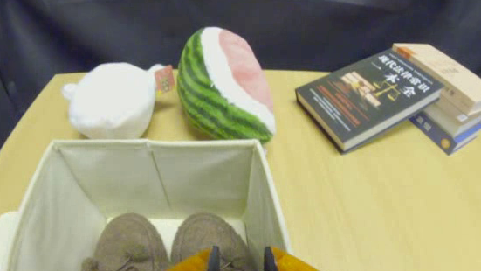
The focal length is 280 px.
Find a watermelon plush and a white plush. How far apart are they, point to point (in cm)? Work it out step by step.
Watermelon plush: pixel (223, 86), depth ≈ 38.8 cm
White plush: pixel (112, 100), depth ≈ 36.9 cm
Offset across the image ≈ 16.4 cm
Depth offset = 38.8 − 36.9 = 1.9 cm
Straight-line distance = √(offset across the image² + depth offset²) = √(16.4² + 1.9²) = 16.5 cm
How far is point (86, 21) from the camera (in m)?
0.580
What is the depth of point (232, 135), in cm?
39.8
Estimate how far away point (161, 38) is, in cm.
66.4
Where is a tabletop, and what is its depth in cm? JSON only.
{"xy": [410, 218], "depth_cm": 36.2}
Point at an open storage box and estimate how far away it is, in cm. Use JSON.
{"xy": [52, 218], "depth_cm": 19.0}
